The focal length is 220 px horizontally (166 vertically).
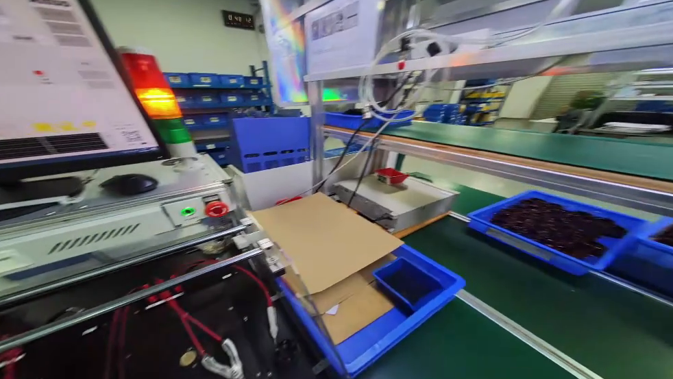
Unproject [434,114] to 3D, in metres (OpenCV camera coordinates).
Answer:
(2.625, -2.715, 6.141)

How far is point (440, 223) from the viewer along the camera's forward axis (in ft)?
3.49

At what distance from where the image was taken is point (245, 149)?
2.632 feet

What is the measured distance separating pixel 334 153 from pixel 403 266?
834 mm

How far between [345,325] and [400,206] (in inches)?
21.93

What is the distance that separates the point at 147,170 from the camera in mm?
460

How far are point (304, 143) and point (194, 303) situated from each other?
837mm

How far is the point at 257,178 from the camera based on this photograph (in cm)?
89.4

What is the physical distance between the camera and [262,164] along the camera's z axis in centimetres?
89.2

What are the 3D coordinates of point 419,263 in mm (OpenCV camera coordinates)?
(220, 261, 601)

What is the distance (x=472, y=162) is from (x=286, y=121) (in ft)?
2.19

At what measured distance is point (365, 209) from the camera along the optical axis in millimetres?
985

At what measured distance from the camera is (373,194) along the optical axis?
3.183 feet

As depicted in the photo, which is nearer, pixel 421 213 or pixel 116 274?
pixel 116 274

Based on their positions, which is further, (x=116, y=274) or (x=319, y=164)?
(x=319, y=164)

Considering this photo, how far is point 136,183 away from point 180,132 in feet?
0.53

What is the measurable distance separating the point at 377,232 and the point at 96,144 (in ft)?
2.37

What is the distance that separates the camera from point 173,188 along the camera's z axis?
374 millimetres

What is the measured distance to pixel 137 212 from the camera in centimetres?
31.7

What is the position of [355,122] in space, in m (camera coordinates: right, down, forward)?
(0.063, -0.315, 0.770)
